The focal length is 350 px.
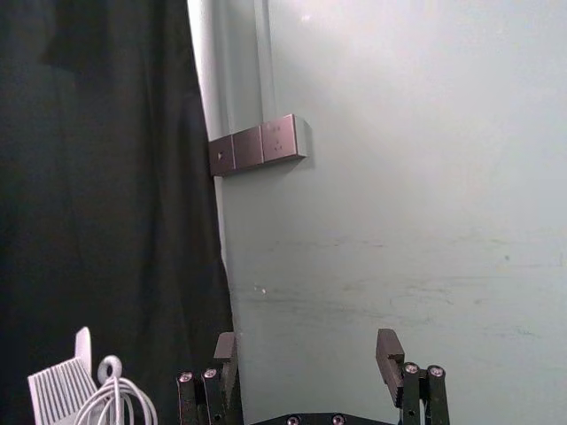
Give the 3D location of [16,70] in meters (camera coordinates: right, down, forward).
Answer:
(-0.485, -0.261, 0.630)

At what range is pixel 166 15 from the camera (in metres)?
0.824

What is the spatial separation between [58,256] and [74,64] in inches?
15.08

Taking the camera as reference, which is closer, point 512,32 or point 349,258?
point 512,32

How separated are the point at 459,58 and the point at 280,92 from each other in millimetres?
359

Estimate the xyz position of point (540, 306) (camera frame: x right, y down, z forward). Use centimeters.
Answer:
(38.0, 13.8, 50.9)

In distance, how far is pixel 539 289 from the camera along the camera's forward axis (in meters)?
0.509

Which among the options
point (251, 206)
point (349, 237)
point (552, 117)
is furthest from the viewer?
point (251, 206)

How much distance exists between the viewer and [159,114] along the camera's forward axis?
2.591 ft

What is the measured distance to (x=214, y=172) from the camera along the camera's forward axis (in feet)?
2.768

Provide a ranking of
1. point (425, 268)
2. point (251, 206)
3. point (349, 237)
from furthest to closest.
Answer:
point (251, 206), point (349, 237), point (425, 268)

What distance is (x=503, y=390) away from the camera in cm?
54.4

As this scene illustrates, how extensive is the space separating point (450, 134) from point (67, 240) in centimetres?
71.5

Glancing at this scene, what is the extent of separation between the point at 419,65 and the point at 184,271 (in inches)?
25.26

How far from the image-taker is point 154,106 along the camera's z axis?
785 millimetres

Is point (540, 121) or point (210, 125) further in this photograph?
point (210, 125)

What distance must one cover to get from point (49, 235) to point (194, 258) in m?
0.300

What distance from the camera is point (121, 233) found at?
726 mm

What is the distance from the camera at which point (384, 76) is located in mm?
627

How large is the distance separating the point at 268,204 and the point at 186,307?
0.307m

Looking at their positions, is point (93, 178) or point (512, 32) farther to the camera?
point (93, 178)

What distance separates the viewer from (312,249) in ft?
2.441

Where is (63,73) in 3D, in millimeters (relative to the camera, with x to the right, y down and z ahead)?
(-431, -276, 679)
